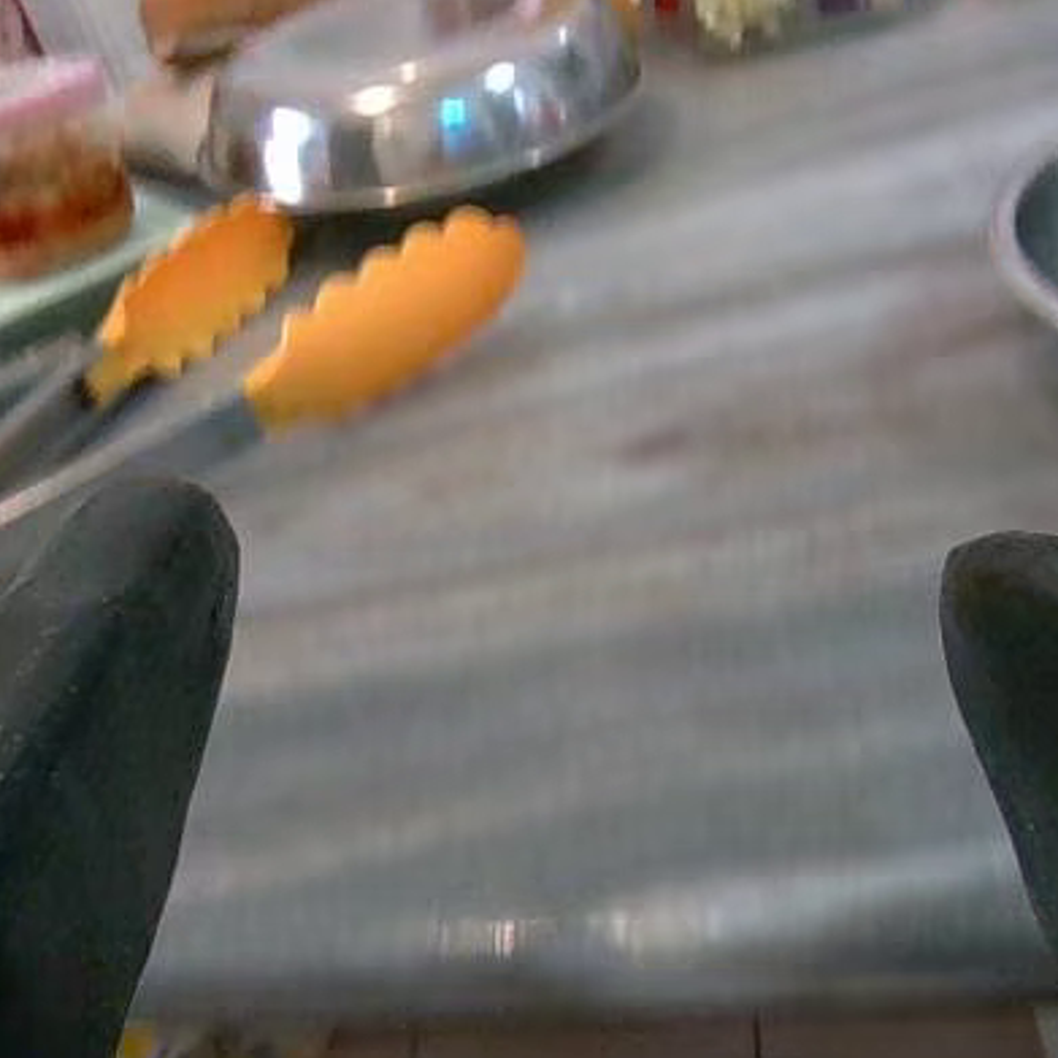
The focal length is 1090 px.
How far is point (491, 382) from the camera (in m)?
0.272
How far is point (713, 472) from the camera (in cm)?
22.2
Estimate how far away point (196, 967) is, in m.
0.160
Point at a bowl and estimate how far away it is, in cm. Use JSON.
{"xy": [493, 87], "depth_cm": 35.2}
